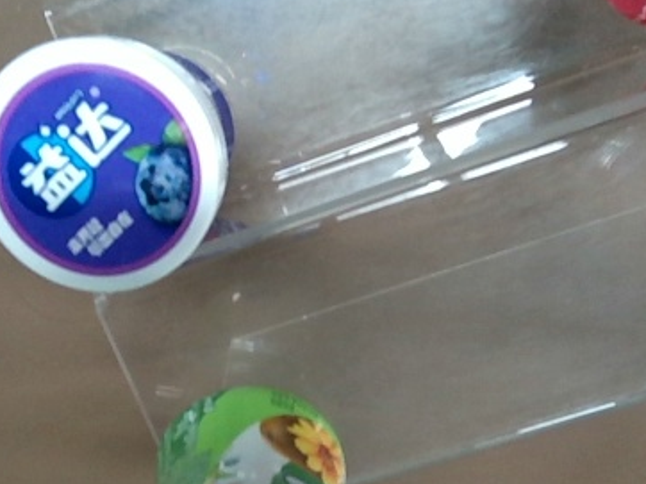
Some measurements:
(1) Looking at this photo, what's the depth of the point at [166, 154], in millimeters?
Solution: 147
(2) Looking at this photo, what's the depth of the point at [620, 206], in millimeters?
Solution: 315
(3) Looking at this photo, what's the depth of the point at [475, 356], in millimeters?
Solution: 320
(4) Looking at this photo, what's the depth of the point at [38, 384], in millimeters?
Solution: 336
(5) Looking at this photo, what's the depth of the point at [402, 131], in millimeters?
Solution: 314
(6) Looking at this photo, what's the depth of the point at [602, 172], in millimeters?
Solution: 315
